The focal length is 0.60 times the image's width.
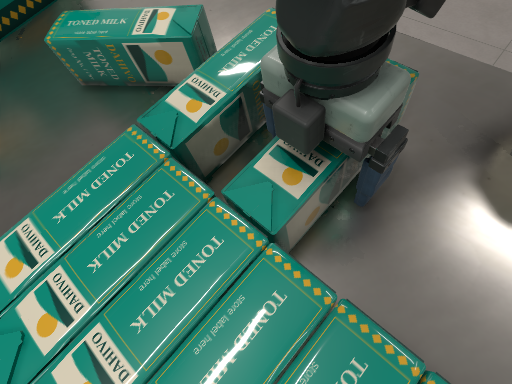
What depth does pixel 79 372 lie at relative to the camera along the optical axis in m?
0.208

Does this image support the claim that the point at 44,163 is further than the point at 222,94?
Yes

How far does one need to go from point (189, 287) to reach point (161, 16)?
327 mm

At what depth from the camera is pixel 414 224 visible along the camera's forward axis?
0.299 meters

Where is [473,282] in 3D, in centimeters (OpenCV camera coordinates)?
(18.8, 7.8, 26.9)

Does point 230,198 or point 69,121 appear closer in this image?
point 230,198

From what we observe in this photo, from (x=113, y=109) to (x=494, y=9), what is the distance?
76.69 inches

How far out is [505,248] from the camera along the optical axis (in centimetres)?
27.7

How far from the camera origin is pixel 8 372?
8.46 inches

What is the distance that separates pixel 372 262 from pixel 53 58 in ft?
1.845

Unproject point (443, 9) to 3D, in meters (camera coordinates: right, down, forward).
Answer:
(0.964, -0.939, 1.603)

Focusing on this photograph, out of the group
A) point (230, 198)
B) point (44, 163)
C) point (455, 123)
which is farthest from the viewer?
point (44, 163)

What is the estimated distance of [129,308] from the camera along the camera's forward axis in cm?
22.3

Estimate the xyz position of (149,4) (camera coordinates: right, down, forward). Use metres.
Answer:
(-0.182, -0.321, 0.534)

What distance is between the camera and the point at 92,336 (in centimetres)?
21.8

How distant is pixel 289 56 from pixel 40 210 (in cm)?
24.8

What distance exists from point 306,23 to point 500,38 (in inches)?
72.01

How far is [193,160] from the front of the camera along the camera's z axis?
0.315 m

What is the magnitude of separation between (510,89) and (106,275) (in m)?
0.453

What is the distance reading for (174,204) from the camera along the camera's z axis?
256 millimetres

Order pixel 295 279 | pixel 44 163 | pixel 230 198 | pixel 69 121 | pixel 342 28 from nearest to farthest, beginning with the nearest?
1. pixel 342 28
2. pixel 295 279
3. pixel 230 198
4. pixel 44 163
5. pixel 69 121

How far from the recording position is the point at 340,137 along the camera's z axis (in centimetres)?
22.2

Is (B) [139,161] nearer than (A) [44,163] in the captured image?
Yes
